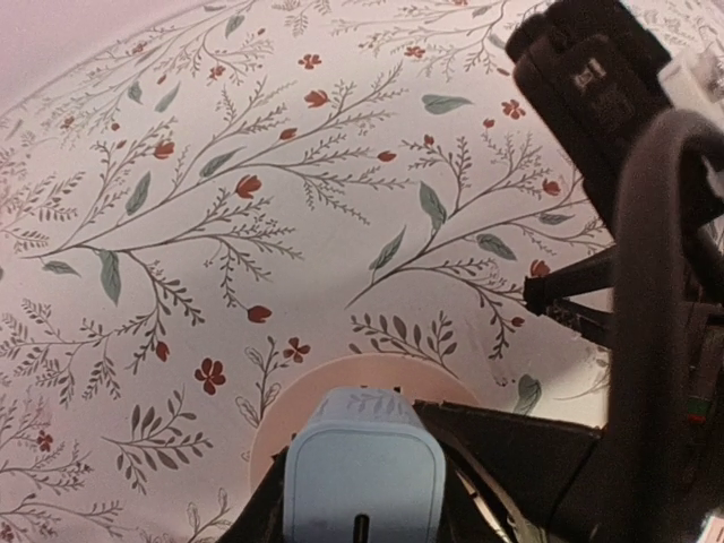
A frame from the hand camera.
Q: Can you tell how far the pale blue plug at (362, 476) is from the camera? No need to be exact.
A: roughly 6 centimetres
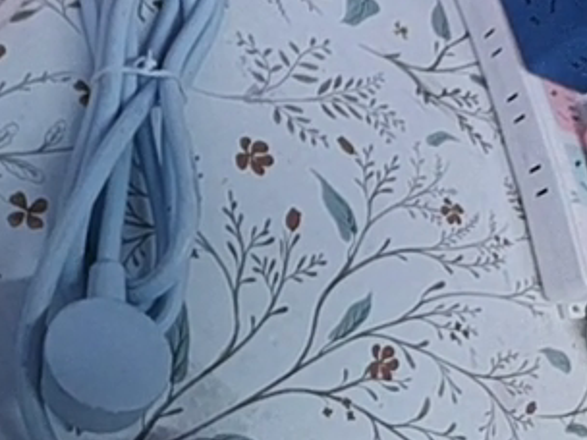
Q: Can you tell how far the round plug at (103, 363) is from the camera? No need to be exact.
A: roughly 17 centimetres
